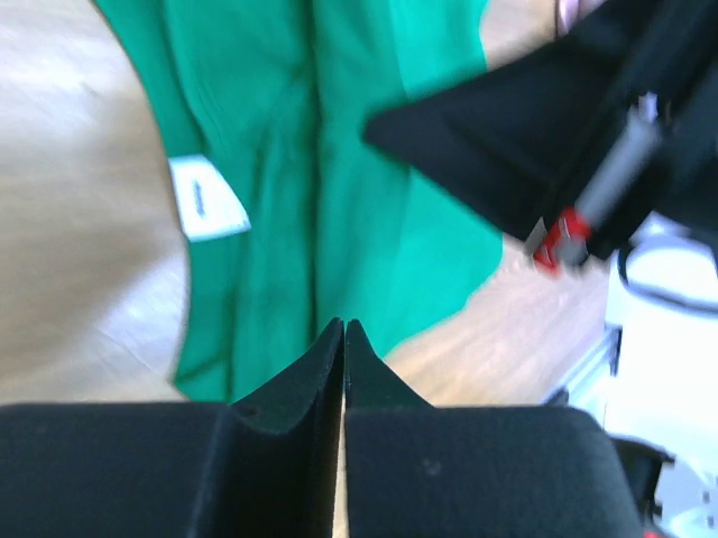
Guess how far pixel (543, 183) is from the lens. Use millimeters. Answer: 140
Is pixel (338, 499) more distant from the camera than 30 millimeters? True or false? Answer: true
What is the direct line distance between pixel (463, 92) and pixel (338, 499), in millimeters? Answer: 132
